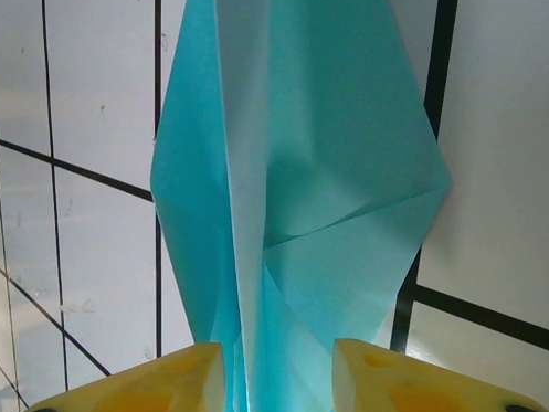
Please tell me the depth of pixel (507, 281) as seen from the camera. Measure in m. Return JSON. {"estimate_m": 0.084}
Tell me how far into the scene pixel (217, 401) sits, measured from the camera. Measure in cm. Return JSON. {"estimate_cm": 8.6}
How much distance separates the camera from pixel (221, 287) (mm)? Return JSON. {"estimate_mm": 118}
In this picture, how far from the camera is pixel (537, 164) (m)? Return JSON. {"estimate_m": 0.078}
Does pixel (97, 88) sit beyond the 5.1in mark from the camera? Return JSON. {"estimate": true}
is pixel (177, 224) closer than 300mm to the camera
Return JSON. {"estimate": true}
